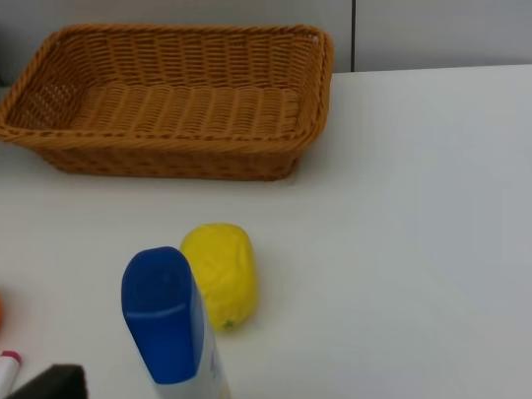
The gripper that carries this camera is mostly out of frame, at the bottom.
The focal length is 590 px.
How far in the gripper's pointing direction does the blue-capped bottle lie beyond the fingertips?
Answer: 12.0 centimetres
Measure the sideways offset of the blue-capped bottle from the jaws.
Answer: Left: 5.9 centimetres
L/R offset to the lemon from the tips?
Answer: Left: 5.8 centimetres
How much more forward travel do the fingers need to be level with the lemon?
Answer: 29.2 centimetres
